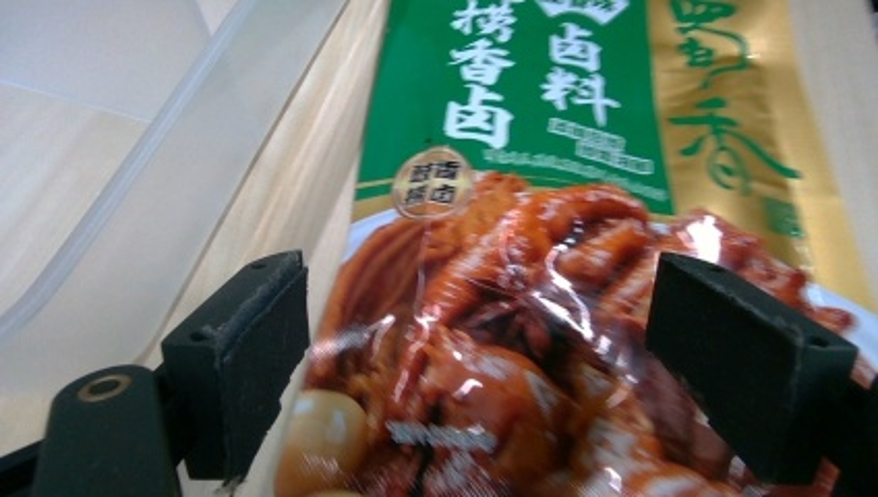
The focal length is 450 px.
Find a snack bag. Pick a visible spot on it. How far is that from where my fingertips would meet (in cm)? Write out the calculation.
Where the fingertips would meet: pixel (479, 274), depth ≈ 11.2 cm
Snack bag: pixel (593, 137), depth ≈ 15.0 cm
Forward = object depth - fingertip depth = 15.0 - 11.2 = 3.8 cm
Right of the fingertips ≈ 4.2 cm
Down from the fingertips ≈ -4.3 cm
Distance = sqrt(forward^2 + right^2 + down^2) = sqrt(3.8^2 + 4.2^2 + (-4.3)^2) = 7.1 cm
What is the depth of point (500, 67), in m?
0.160
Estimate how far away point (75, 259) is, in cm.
12.9
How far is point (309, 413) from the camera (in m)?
0.110
